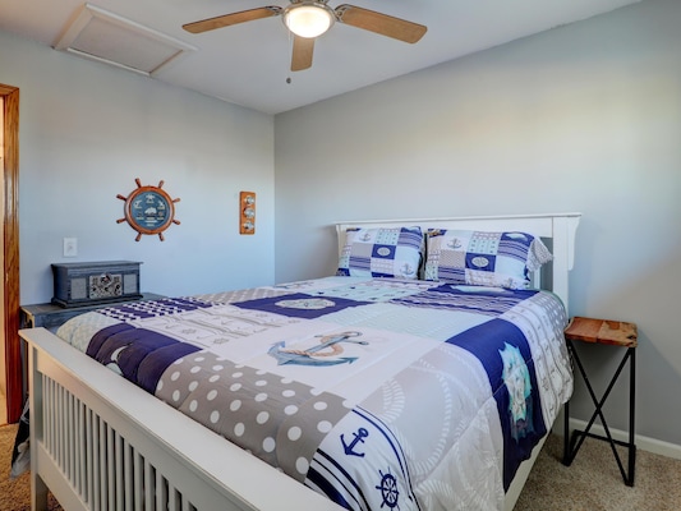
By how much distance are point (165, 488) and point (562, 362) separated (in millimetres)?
1695

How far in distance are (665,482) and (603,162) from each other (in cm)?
157

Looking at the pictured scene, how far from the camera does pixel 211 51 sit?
8.08 feet

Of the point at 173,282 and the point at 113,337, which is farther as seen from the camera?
the point at 173,282

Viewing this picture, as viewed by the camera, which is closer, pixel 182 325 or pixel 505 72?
pixel 182 325

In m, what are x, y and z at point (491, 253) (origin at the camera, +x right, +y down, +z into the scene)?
(0.82, -0.01, 2.14)

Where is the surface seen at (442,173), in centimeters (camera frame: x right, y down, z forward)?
(71, -57, 272)

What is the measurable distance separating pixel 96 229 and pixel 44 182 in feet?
1.33

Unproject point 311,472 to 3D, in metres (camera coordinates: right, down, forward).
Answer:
(-0.05, 0.35, 0.62)

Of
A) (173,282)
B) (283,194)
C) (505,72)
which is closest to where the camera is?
(505,72)

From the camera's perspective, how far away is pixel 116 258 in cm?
265

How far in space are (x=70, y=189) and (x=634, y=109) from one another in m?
3.30

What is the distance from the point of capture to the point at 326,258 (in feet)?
11.2

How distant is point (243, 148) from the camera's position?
349 centimetres

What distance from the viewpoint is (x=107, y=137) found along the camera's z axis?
8.50 feet

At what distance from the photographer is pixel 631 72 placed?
6.79 feet

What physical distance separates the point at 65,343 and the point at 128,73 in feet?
7.06

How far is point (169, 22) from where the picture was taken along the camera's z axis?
2.11 metres

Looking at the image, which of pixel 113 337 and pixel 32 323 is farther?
pixel 32 323

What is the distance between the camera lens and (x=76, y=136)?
2.44m

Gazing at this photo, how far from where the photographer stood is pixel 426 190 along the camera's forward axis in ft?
9.20

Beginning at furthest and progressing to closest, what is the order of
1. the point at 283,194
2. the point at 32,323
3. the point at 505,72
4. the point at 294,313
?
the point at 283,194, the point at 505,72, the point at 32,323, the point at 294,313

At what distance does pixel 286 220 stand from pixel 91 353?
2.59m
